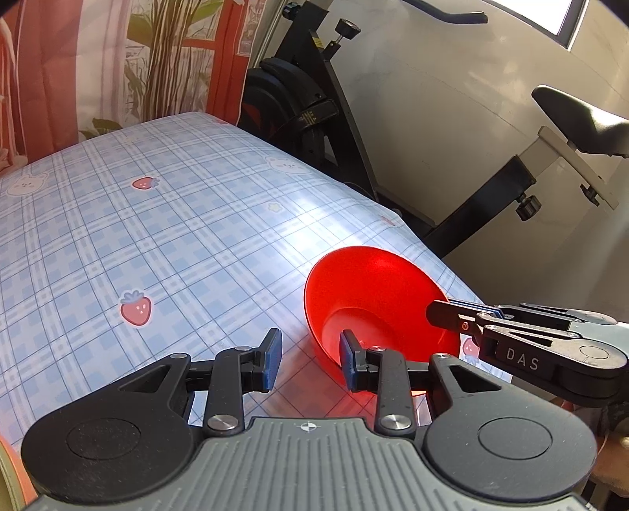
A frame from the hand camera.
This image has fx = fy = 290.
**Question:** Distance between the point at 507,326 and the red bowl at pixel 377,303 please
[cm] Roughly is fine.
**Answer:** 11 cm

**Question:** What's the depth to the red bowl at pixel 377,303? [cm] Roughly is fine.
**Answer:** 24 cm

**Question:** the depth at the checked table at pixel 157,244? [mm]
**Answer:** 229 mm

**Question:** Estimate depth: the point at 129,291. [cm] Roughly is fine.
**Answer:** 19 cm

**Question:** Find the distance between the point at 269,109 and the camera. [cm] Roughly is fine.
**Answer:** 70 cm

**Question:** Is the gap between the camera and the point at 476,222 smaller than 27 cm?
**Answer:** No

